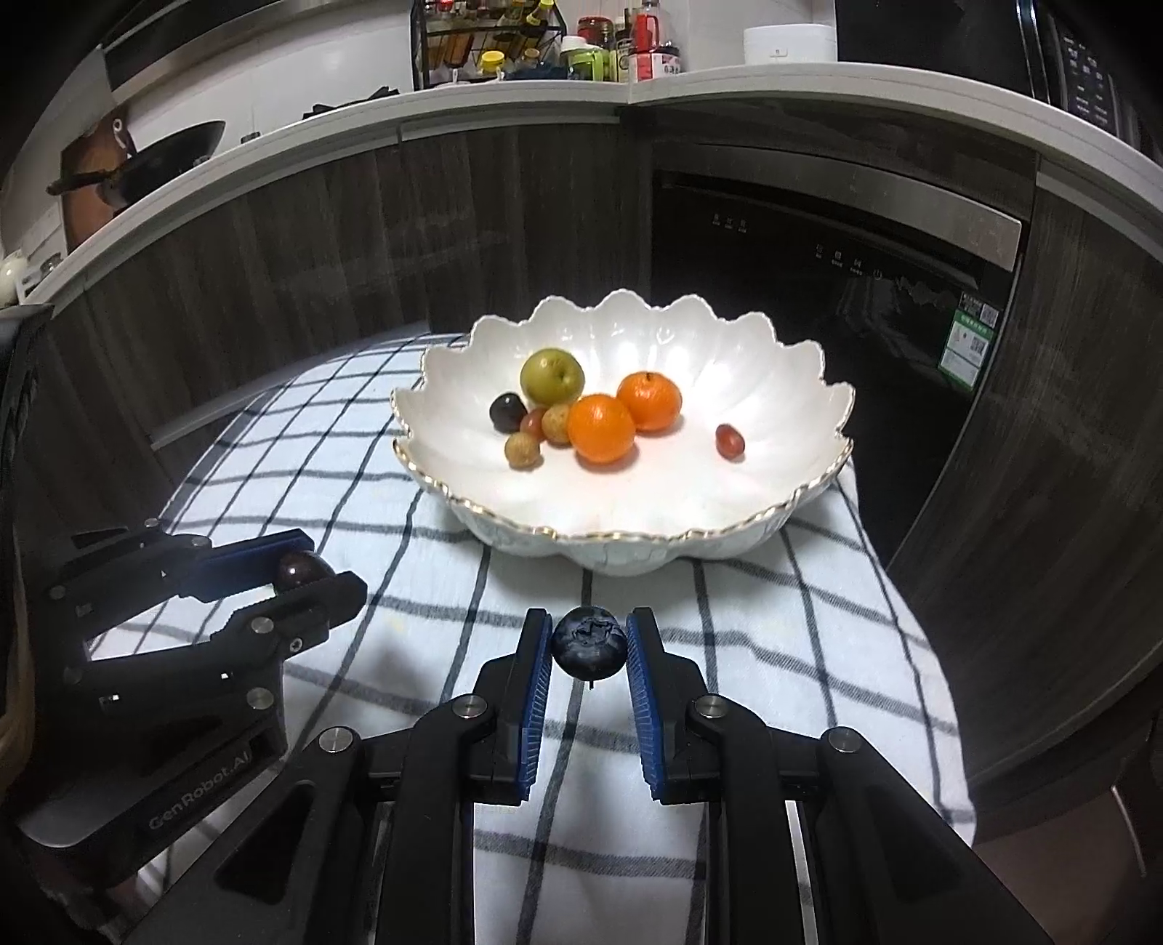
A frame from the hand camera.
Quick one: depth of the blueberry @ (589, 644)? The blueberry @ (589, 644) appears at a camera distance of 11.4 cm.
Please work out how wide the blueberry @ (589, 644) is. The span of the blueberry @ (589, 644) from edge to edge is 2.1 cm.
